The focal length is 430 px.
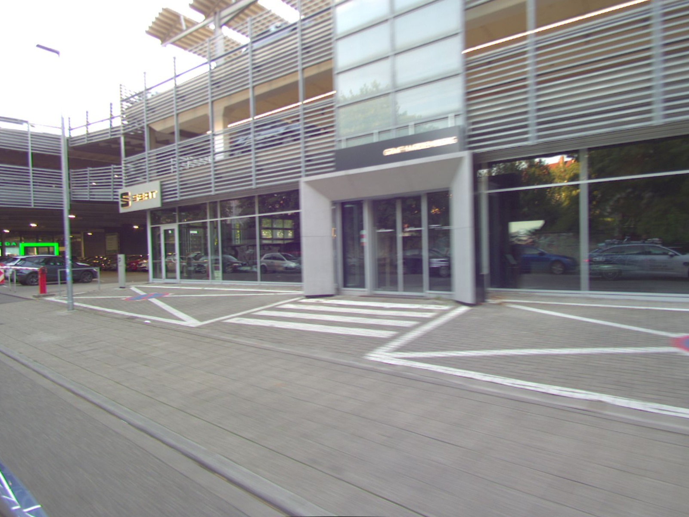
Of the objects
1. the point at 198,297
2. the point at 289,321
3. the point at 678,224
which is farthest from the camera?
the point at 678,224

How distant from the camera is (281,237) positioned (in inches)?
1292

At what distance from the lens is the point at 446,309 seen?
8.53m

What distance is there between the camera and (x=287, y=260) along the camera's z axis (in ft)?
49.6

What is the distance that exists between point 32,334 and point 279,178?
7360mm

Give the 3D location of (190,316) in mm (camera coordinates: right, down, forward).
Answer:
(-3609, 1327, 10028)

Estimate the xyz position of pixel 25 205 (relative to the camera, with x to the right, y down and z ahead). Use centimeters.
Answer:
(-2193, -354, 2917)

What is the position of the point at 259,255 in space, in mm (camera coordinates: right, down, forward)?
(-2985, -107, 14976)

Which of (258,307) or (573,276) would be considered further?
(258,307)

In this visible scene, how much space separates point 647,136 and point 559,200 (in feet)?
6.28

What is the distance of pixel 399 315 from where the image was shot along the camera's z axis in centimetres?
847

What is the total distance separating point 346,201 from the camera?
11334 millimetres

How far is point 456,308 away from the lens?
868cm

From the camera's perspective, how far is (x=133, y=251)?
49626 mm

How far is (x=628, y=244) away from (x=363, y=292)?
6.11 m

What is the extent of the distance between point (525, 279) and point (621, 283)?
1847 mm

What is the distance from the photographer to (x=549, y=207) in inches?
378

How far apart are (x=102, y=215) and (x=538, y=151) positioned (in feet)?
125

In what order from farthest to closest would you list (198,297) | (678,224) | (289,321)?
(678,224), (198,297), (289,321)

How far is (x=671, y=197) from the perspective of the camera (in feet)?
67.6

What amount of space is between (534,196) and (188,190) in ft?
42.3

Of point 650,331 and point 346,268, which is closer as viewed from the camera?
point 650,331

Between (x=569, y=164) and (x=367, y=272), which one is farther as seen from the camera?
(x=367, y=272)
